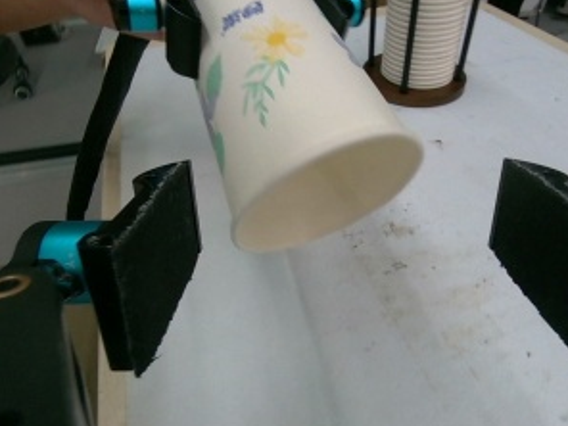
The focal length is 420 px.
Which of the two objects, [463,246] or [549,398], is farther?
[463,246]

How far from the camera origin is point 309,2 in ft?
0.454

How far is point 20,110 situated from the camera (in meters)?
1.839

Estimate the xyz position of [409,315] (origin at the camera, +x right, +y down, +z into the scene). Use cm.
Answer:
(7.0, 5.7, 22.8)

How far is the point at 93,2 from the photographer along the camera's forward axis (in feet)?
0.870

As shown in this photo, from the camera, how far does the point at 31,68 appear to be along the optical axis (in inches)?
84.96

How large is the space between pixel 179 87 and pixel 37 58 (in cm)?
224.7

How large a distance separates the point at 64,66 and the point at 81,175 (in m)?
2.160

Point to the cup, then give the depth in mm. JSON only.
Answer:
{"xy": [290, 85], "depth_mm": 116}

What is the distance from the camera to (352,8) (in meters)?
0.184

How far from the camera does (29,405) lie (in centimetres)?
4.9

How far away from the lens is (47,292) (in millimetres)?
67

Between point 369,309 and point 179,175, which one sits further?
point 369,309

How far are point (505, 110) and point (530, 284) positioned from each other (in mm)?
350

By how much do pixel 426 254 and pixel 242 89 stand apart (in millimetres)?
181

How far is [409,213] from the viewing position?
0.286m

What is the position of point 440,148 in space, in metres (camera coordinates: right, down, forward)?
(0.131, -0.054, 0.341)

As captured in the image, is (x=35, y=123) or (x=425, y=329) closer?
(x=425, y=329)
